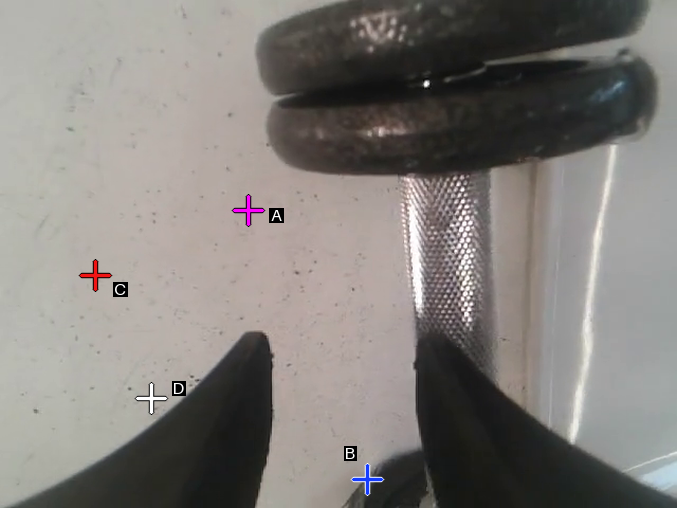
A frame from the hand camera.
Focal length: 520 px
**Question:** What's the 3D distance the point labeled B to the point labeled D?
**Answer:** 9.4 centimeters.

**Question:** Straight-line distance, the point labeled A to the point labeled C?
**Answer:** 5.2 centimeters.

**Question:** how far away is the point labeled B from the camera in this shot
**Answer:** 21.3 centimeters.

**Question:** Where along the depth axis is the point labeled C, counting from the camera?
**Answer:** 16.2 centimeters.

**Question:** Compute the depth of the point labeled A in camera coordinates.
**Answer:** 18.0 centimeters.

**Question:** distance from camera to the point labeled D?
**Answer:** 17.6 centimeters.

